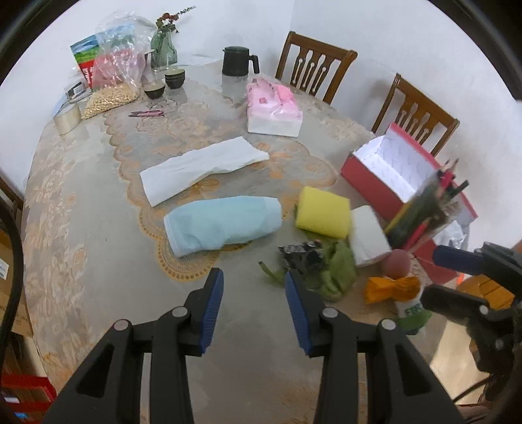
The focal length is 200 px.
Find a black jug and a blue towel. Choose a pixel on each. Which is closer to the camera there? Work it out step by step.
Black jug: pixel (236, 58), depth ≈ 48.7 cm
Blue towel: pixel (198, 225), depth ≈ 20.7 cm
Compare the depths: 20.7 < 48.7
Closer to the camera: blue towel
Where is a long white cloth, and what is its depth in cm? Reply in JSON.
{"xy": [163, 180], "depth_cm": 25.2}
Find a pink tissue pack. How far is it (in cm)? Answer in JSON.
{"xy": [272, 112], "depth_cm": 30.9}
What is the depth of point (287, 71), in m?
0.901
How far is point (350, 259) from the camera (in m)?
0.218
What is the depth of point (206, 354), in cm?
16.1
